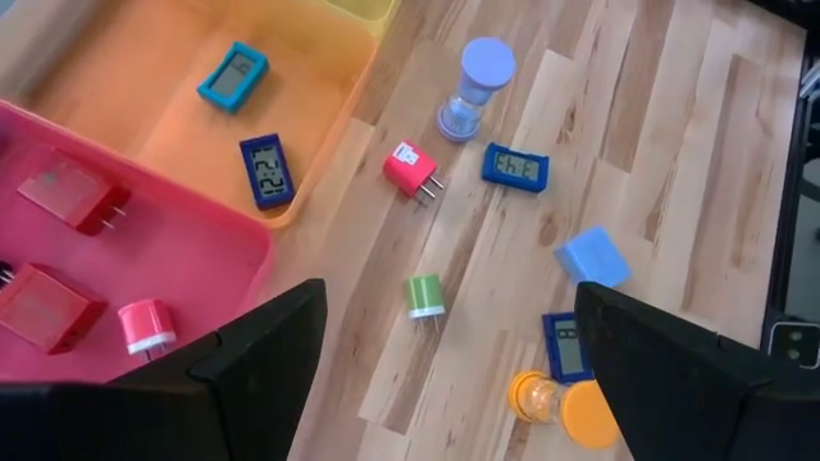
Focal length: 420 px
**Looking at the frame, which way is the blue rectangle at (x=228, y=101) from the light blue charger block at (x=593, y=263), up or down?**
up

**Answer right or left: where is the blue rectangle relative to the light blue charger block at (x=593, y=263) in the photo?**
left

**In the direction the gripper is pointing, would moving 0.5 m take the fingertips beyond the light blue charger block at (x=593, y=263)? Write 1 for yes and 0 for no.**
1

